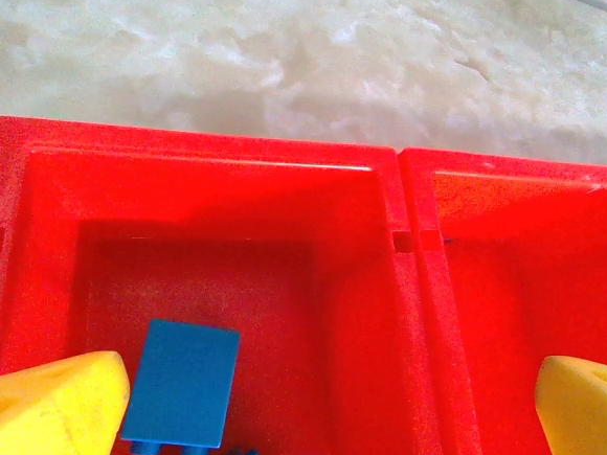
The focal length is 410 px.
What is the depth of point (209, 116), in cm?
21.5
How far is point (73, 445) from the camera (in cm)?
7.6
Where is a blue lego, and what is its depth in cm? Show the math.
Position in the image: (180, 390)
Edges: (134, 383), (228, 400)
Span in the image = √((228 − 134)² + (400 − 383)²) = 96 px
Actual span ≈ 3.2 cm
Distance = focal length × actual span ÷ span in the image = 410 × 3.2 ÷ 96 = 13.7 cm
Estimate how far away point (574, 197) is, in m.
0.18
